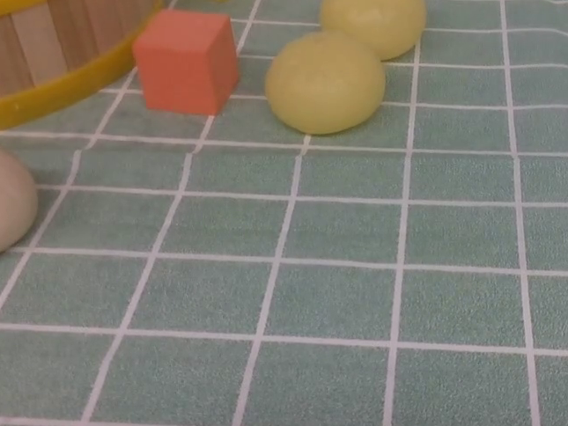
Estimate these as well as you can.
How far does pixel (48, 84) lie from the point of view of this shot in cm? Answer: 41.7 centimetres, roughly.
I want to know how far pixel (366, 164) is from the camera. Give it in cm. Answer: It's about 36.8 centimetres away.
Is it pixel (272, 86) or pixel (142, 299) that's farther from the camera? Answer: Pixel (272, 86) is deeper.
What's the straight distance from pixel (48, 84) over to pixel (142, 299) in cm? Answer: My estimate is 14.9 centimetres.
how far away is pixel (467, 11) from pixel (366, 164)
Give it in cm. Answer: Just about 15.8 centimetres.
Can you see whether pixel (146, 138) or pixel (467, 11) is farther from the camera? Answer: Pixel (467, 11) is the farther one.
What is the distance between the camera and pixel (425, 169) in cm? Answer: About 36.1 centimetres from the camera.
